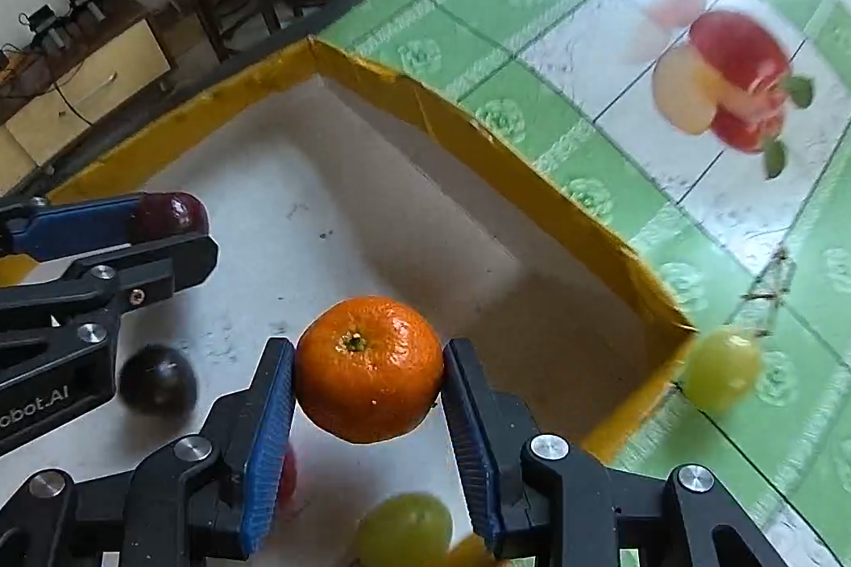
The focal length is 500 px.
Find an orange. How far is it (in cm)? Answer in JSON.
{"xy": [371, 366], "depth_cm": 10.5}
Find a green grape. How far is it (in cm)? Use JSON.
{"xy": [402, 537], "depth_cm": 10.6}
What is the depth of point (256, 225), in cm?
19.3
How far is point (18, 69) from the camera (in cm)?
143.0
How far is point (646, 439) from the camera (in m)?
0.124
